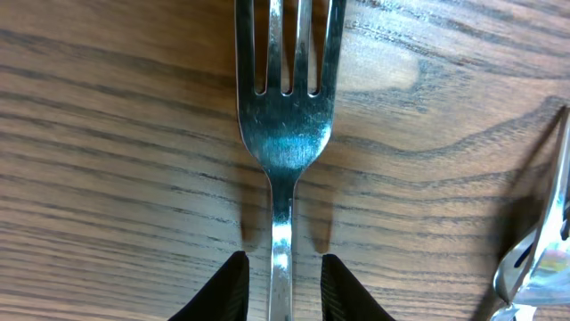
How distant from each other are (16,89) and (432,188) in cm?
11.8

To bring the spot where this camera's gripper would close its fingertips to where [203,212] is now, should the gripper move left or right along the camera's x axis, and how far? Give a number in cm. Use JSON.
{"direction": "left", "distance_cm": 2.6}

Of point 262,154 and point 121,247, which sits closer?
point 262,154

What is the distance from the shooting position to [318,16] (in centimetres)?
6.5

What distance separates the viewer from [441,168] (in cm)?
8.4

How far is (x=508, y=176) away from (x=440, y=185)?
0.020 meters

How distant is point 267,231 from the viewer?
0.096 metres

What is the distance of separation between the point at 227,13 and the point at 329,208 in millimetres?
61

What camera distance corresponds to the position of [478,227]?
95 mm

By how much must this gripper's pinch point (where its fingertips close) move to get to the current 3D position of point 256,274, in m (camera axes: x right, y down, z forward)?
(-0.010, 0.008, 0.012)

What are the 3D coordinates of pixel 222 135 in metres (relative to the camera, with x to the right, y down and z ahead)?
(-0.018, -0.007, 0.080)

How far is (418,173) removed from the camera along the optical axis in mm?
85

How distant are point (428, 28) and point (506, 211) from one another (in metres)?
0.065

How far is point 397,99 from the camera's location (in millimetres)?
74

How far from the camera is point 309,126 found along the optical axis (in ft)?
0.243

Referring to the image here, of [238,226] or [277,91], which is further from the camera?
[238,226]

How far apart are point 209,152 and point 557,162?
99mm

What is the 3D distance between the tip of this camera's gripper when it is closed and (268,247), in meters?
0.008

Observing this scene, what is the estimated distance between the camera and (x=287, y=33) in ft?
0.217

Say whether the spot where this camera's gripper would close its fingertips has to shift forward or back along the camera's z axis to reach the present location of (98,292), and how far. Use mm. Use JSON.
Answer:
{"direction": "forward", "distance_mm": 19}

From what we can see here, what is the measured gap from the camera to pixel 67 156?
8.3 cm

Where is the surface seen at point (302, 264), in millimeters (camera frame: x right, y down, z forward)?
(6, 37, 104)

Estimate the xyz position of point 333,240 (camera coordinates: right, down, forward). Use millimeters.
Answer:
(16, 27, 98)

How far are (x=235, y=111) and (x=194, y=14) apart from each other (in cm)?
2.4
